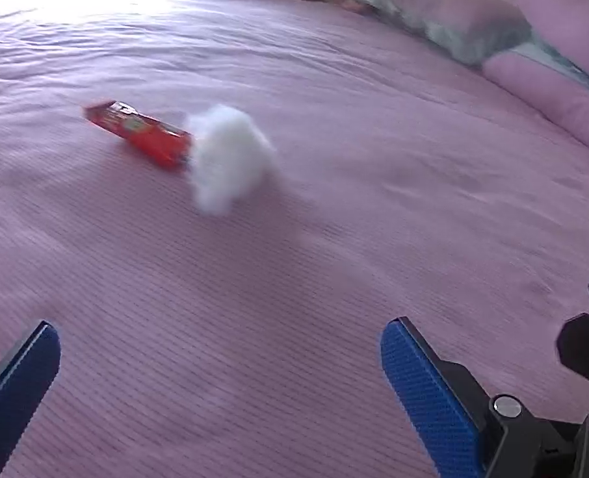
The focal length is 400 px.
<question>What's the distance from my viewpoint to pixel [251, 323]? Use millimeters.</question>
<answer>approximately 216 mm</answer>
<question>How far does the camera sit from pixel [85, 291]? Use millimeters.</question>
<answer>approximately 201 mm</answer>
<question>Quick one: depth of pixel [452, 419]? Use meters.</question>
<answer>approximately 0.075 m</answer>
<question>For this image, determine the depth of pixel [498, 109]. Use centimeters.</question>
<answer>approximately 73.5 cm</answer>
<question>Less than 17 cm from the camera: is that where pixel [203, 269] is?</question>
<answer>no</answer>
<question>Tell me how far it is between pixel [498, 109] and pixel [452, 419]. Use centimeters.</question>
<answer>approximately 82.8 cm</answer>
